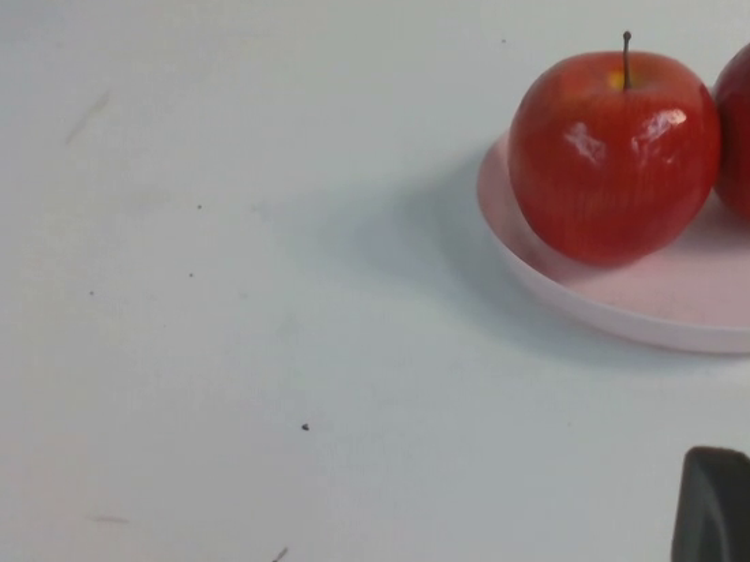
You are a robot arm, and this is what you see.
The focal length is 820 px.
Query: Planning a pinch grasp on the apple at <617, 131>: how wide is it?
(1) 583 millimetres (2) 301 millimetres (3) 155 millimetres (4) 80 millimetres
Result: 4
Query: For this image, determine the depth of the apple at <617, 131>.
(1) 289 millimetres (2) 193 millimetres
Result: 1
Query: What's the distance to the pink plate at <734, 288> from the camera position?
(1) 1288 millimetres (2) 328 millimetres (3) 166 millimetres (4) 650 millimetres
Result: 2
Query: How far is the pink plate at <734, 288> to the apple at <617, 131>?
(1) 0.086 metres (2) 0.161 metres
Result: 1
